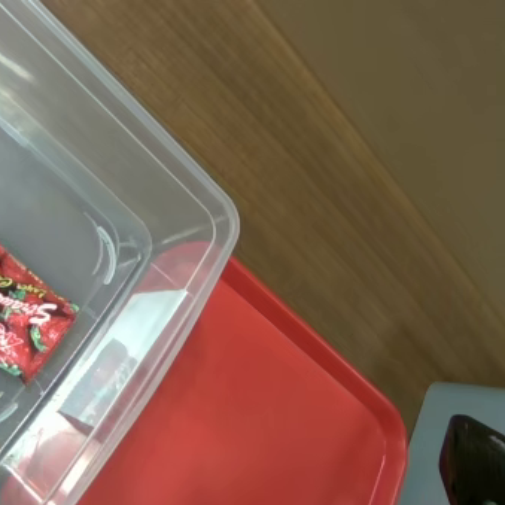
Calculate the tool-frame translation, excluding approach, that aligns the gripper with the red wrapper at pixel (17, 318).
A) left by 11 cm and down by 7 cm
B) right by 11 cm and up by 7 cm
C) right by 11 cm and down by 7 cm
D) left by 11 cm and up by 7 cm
A) left by 11 cm and down by 7 cm
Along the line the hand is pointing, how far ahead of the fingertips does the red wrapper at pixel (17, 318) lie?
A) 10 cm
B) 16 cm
B) 16 cm
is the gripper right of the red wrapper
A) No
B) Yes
B) Yes
